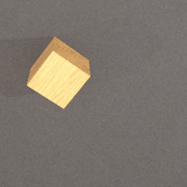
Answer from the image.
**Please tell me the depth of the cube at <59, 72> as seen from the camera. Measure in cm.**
39.4 cm

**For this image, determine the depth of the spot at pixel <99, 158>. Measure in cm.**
49.6 cm

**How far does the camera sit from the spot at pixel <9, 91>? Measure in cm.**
45.0 cm

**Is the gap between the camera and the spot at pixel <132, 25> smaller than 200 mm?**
no

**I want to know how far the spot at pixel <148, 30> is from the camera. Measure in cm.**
42.7 cm

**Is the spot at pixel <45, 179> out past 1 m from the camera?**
no

